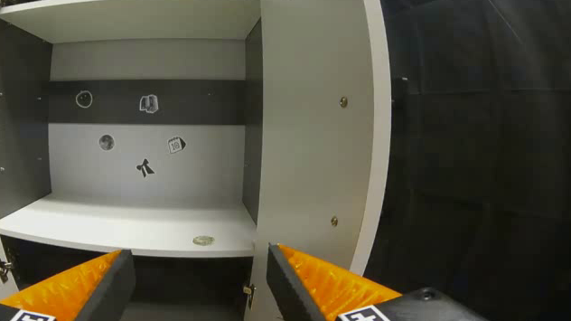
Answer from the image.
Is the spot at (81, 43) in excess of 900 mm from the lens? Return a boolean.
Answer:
False
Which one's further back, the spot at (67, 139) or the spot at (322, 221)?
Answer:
spot at (67, 139)
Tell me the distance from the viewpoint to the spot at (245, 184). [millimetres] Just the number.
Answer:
682
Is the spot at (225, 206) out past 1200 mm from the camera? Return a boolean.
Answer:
False
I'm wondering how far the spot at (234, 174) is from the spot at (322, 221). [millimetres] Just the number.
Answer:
501
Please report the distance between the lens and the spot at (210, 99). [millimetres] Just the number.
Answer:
667
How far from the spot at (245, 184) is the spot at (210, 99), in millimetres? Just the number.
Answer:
248
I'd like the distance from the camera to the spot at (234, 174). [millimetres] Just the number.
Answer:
715
